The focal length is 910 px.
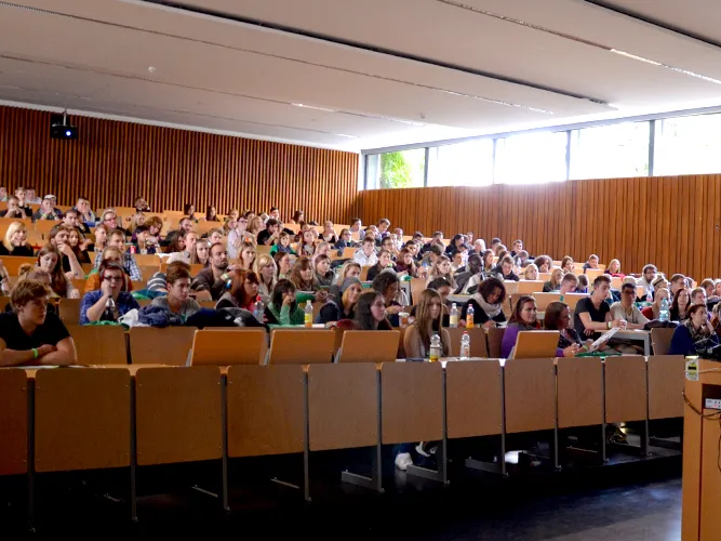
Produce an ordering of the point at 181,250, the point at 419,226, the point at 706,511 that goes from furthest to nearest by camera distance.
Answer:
the point at 419,226 > the point at 181,250 > the point at 706,511

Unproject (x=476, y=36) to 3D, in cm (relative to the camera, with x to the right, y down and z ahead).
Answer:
(129, -261, 1016)

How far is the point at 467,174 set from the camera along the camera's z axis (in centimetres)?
1829

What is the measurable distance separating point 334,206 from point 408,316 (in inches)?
486

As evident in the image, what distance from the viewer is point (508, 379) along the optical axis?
18.8 ft

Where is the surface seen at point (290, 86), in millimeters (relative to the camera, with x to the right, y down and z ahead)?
(-1022, -2677, 13192)

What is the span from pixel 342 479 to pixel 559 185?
12.2 meters

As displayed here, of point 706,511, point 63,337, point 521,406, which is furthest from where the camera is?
point 521,406

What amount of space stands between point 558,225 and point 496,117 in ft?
8.24

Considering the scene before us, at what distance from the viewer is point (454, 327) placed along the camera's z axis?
22.7ft

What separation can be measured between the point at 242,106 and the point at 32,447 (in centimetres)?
1173

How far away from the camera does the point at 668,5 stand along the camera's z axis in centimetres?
898

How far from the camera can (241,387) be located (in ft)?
15.1

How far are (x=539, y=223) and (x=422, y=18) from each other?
8.12 meters

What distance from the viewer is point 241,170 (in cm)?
1842

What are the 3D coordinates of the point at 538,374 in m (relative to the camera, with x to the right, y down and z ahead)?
(1.15, 0.67, 5.90)

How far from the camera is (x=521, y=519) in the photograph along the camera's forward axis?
5068mm

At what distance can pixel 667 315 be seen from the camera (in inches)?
385

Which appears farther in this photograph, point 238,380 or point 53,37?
point 53,37

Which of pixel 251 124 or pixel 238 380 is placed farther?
pixel 251 124

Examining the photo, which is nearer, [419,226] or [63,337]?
[63,337]

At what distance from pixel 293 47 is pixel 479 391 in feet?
20.9

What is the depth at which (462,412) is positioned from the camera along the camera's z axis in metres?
5.49
